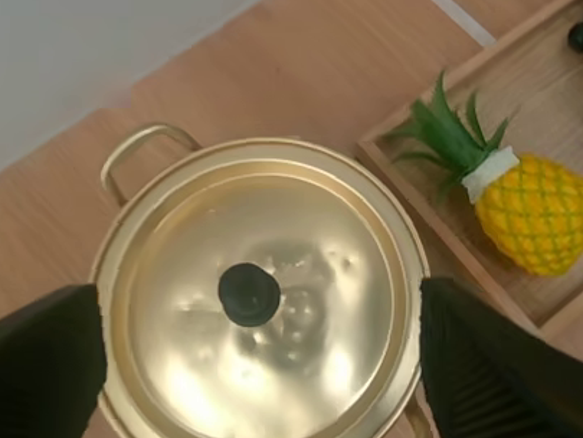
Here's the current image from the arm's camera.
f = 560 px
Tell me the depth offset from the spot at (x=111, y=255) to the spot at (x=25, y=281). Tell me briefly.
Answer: The spot at (x=25, y=281) is 8.2 centimetres farther back.
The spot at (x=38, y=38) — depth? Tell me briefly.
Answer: 32.8 centimetres.
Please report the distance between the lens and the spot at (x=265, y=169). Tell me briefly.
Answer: Looks like 30.2 centimetres.
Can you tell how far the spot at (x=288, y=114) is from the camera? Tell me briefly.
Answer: It's 38.9 centimetres away.
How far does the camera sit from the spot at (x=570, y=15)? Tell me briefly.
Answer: About 37.5 centimetres.
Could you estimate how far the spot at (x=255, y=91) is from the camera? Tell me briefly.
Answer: The depth is 39.8 centimetres.
